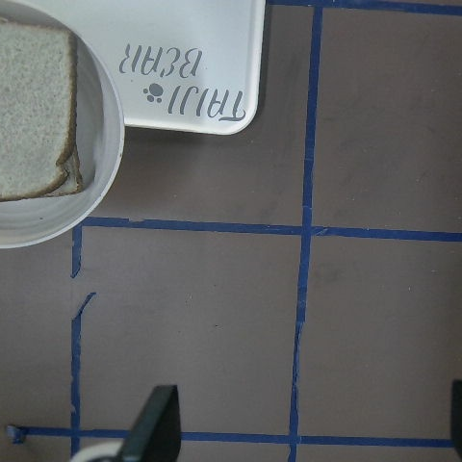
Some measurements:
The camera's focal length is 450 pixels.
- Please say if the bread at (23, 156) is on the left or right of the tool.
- left
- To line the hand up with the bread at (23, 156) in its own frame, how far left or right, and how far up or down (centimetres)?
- left: 18.6 cm, up: 9.2 cm
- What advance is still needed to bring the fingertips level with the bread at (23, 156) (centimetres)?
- around 15.4 cm
